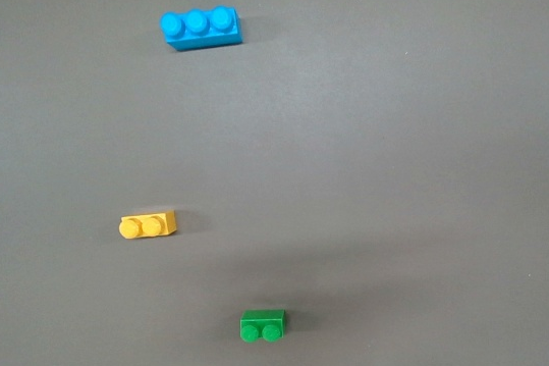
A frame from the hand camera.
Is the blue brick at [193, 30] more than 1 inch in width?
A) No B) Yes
B
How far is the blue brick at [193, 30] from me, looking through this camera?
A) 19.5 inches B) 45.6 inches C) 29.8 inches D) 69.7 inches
A
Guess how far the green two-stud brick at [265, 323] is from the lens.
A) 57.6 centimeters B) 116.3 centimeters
A
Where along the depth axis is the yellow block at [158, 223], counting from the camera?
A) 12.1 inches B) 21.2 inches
B
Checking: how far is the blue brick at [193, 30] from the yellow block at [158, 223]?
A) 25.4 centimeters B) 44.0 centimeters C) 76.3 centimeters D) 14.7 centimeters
A
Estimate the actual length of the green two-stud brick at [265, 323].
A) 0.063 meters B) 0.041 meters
A
